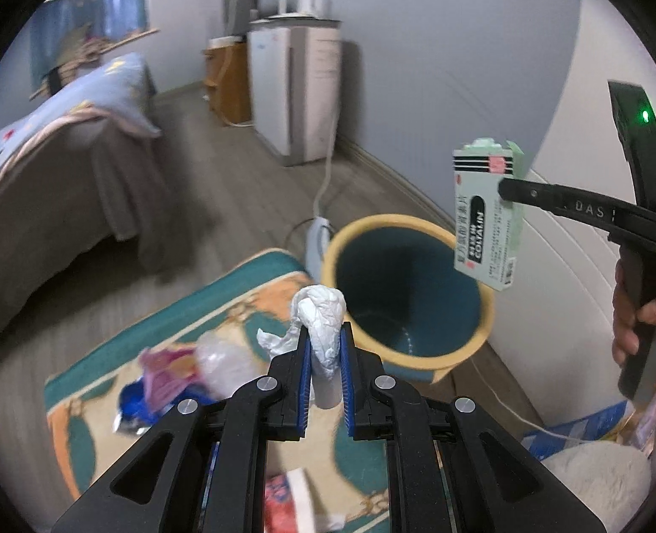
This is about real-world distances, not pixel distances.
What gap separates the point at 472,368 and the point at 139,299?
0.88m

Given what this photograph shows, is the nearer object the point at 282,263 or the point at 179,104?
the point at 282,263

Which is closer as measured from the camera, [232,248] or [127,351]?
[127,351]

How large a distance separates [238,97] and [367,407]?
158.1cm

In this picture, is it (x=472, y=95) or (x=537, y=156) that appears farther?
(x=472, y=95)

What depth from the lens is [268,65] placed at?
727 millimetres

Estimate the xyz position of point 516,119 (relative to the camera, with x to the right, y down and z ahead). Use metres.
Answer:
(0.435, -0.342, 0.412)

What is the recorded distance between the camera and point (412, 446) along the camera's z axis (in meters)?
0.05

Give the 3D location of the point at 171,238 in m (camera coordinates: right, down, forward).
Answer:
(-0.497, -0.090, 0.721)

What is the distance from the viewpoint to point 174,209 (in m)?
0.81

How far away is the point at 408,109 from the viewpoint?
684mm

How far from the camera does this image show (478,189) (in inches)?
7.75

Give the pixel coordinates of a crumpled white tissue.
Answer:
(322, 324)

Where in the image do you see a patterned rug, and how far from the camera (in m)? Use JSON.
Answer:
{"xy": [225, 311], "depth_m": 0.323}

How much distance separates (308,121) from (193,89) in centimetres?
229.4

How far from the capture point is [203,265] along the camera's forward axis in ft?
2.19

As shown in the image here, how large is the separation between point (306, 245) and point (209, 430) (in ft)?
2.17

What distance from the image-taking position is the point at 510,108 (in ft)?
1.34

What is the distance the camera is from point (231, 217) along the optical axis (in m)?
0.79
